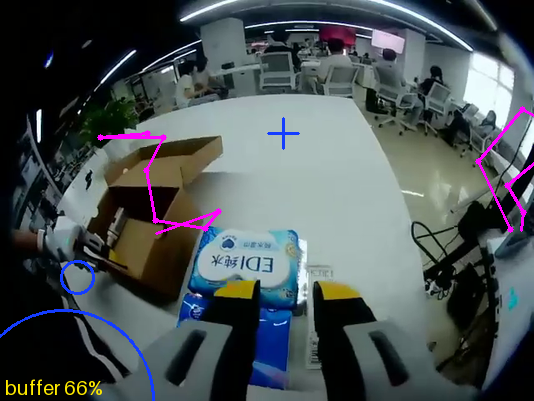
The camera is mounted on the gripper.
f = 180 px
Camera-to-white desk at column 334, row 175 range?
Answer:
Roughly 14.7 in
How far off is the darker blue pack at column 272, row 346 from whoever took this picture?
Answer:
Roughly 5.5 in
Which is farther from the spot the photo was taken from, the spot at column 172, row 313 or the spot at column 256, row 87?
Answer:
The spot at column 256, row 87
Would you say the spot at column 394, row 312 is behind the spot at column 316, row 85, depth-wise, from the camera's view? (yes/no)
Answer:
No
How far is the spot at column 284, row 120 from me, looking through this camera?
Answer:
Roughly 22.7 in
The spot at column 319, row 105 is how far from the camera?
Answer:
Roughly 26.8 in
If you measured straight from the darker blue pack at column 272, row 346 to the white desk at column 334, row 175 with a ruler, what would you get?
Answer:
Roughly 13.4 in
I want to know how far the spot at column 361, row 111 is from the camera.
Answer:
Roughly 96.1 in
